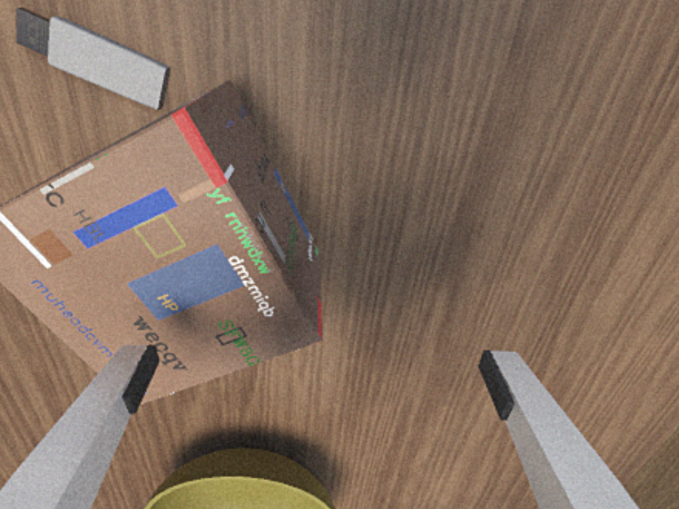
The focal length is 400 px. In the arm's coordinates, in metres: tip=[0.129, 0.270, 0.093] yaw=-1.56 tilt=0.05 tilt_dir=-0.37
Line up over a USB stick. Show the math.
USB stick: at (94, 57)
Spot straight below the gripper: (317, 223)
Gap right in the picture ≈ -0.085 m
Gap up in the picture ≈ 0.070 m
Picture right, in the arm's axes = (cos(yaw), sin(yaw)) = (cos(-1.56), sin(-1.56)) = (0.011, -1.000)
Picture up, in the arm's axes = (-sin(yaw), cos(yaw)) = (1.000, 0.011)
Move = gap right × picture right + gap up × picture up = -0.085 × (0.011, -1.000) + 0.070 × (1.000, 0.011) = (0.069, 0.086) m
New position = tip + move = (0.129, 0.270) + (0.069, 0.086) = (0.198, 0.356) m
Length of the move = √(0.069² + 0.086²) = 0.110 m
Lined up to begin with (within 0.02 m)? 0.110 ≥ 0.02, so no
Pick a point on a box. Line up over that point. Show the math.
Box: at (164, 249)
Spot straight below the gripper: (317, 223)
Gap right in the picture ≈ -0.050 m
Gap up in the picture ≈ 0.022 m (measured in the arm's xy plane; from this camera angle, the point appears below the landing spot)
Picture right, in the arm's axes = (cos(yaw), sin(yaw)) = (cos(-1.56), sin(-1.56)) = (0.011, -1.000)
Picture up, in the arm's axes = (-sin(yaw), cos(yaw)) = (1.000, 0.011)
Move = gap right × picture right + gap up × picture up = -0.050 × (0.011, -1.000) + 0.022 × (1.000, 0.011) = (0.021, 0.050) m
New position = tip + move = (0.129, 0.270) + (0.021, 0.050) = (0.150, 0.320) m
Length of the move = √(0.021² + 0.050²) = 0.054 m
Lined up to begin with (within 0.02 m)? 0.054 ≥ 0.02, so no
